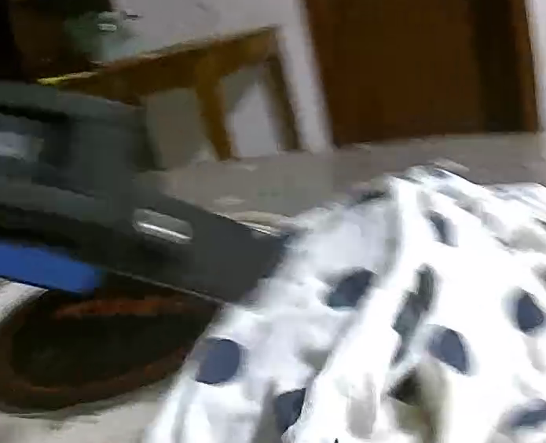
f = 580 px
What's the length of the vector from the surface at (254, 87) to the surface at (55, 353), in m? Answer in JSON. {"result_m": 2.158}
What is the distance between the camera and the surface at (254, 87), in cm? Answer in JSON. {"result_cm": 241.0}
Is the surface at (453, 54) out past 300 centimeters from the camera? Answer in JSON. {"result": false}
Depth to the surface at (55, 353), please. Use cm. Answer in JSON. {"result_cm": 35.3}
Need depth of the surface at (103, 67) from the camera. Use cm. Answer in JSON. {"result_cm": 185.9}
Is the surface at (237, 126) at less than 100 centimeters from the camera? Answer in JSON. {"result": false}
